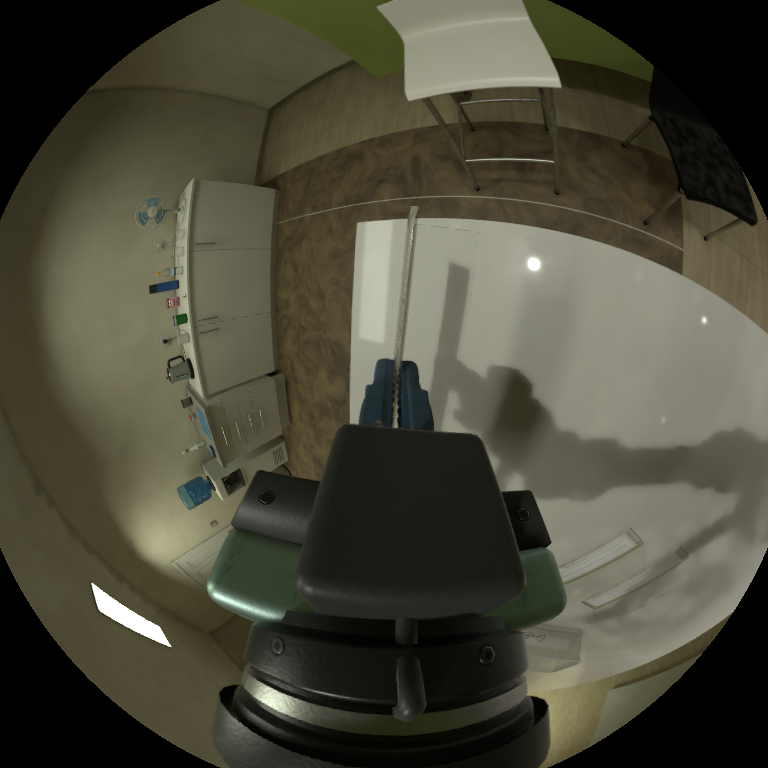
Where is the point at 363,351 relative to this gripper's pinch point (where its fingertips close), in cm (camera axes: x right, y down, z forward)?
(-3.4, -3.3, 15.2)

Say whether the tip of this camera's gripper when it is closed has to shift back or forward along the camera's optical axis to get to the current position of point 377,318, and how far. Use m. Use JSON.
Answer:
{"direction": "forward", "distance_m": 0.124}

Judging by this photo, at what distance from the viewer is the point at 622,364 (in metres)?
0.157

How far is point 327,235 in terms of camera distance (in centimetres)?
150.9

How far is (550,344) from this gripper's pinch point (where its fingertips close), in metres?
0.151

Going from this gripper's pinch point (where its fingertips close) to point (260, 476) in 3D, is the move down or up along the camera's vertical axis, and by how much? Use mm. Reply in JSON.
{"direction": "down", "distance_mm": 34}

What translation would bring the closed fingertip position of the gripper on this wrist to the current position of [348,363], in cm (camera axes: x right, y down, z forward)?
(-25.9, -13.6, 159.2)

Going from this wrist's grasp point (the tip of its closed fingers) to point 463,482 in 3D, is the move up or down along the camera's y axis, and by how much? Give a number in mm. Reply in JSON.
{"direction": "down", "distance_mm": 25}

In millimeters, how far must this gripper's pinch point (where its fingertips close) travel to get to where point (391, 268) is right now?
152

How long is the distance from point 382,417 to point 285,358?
2282 millimetres

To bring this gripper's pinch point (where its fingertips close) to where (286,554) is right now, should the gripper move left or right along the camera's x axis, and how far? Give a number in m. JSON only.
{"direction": "left", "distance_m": 0.029}

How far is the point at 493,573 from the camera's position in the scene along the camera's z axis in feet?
0.079

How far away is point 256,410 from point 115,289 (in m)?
1.669

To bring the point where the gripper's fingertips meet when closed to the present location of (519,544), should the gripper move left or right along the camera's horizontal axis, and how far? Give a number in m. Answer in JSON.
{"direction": "right", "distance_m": 0.025}

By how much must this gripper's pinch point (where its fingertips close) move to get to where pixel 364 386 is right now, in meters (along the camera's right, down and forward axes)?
(-0.034, 0.012, 0.169)

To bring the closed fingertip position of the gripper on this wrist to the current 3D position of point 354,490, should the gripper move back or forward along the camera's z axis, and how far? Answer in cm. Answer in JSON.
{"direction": "back", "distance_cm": 13.2}

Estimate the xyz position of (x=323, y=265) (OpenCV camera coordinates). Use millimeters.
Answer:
(-428, -838, 1610)

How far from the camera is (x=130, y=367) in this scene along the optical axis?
1.316m

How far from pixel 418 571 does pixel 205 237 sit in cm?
207.9

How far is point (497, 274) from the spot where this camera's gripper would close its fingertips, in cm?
13.9
